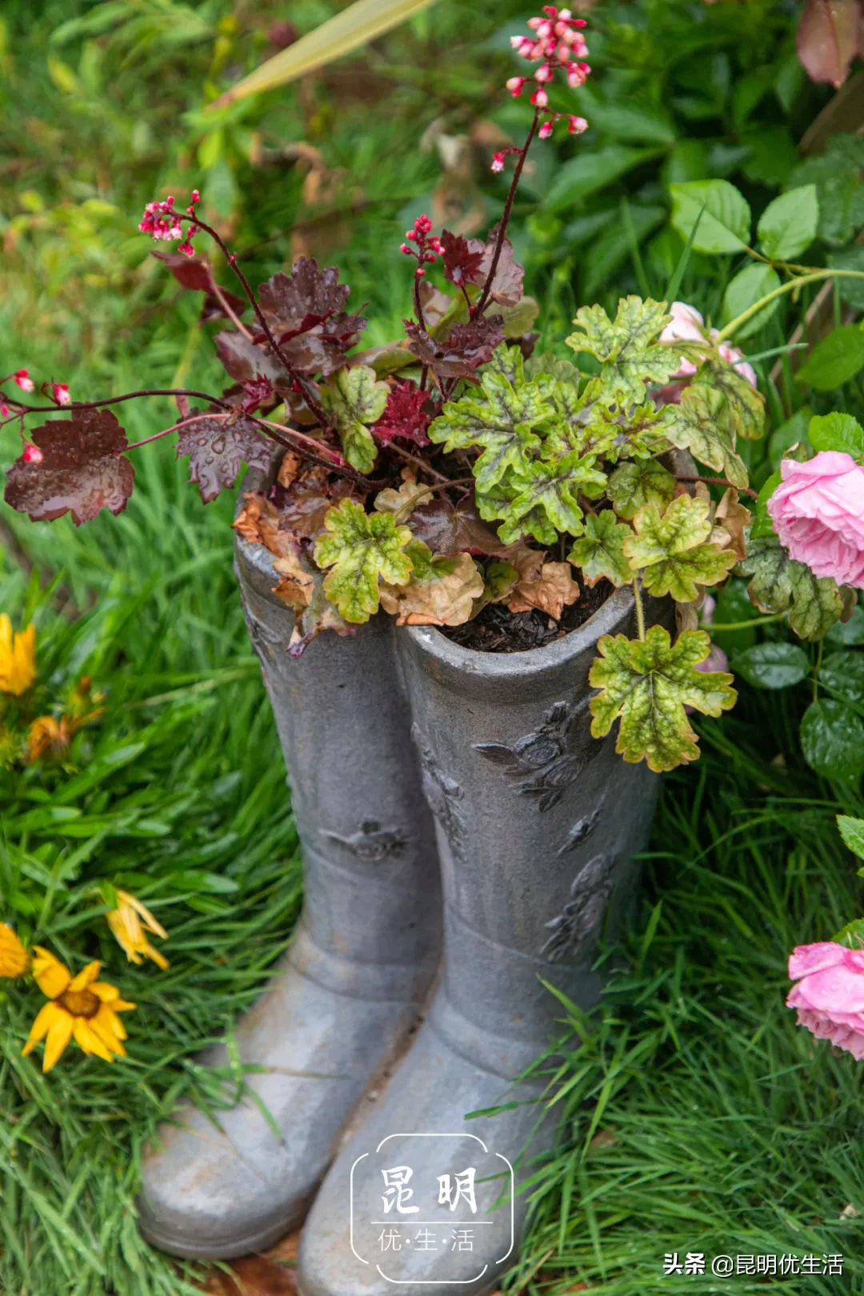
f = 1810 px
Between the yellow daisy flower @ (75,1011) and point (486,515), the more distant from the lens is the yellow daisy flower @ (75,1011).
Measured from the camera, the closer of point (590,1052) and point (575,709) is point (575,709).
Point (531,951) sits 960 millimeters from the camera.
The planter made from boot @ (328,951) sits 1049 millimeters from the camera.
